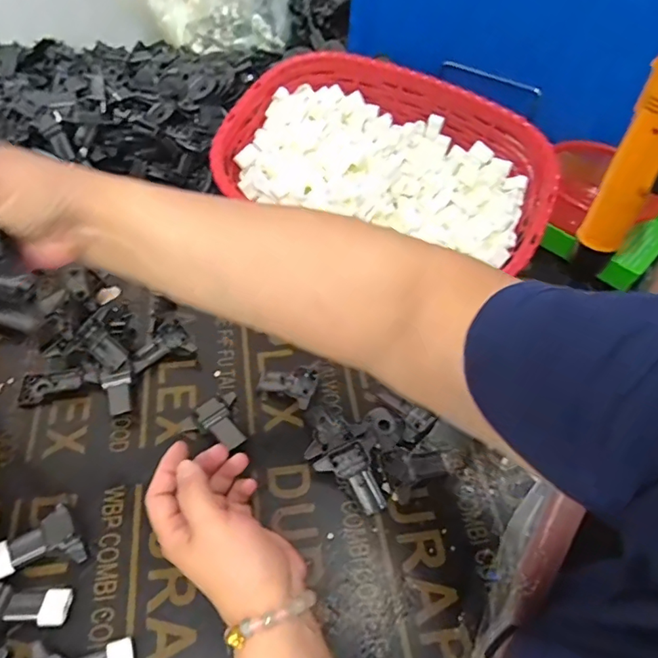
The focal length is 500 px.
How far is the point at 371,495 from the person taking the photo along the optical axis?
0.421 metres

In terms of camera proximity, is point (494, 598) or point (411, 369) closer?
point (411, 369)

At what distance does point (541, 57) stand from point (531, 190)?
0.863ft

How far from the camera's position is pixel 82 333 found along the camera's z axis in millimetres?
480

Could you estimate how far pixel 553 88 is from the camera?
2.499 feet

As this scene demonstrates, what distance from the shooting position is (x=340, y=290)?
0.312 m

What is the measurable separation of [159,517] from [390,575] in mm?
183

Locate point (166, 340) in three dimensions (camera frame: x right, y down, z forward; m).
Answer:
(-0.166, 0.013, 0.506)

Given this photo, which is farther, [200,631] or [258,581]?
[200,631]

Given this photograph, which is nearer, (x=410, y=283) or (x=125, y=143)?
(x=410, y=283)

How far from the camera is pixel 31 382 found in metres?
0.474

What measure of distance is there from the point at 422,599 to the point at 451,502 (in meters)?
0.083

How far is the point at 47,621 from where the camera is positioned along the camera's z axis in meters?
0.343

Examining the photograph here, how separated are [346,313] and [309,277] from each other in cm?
3.3

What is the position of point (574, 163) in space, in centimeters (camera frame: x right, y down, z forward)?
(30.8, -20.7, 64.2)

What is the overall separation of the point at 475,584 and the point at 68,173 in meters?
0.408

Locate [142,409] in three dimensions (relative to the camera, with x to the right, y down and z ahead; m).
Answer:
(-0.177, 0.076, 0.465)

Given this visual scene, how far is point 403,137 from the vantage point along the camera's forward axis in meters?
0.599

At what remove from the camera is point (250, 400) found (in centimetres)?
47.7

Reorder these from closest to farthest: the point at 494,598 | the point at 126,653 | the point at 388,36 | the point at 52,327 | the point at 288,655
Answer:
1. the point at 288,655
2. the point at 126,653
3. the point at 494,598
4. the point at 52,327
5. the point at 388,36

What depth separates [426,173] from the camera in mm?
594

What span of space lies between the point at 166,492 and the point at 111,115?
0.470 metres

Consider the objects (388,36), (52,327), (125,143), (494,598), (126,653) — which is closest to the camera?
(126,653)
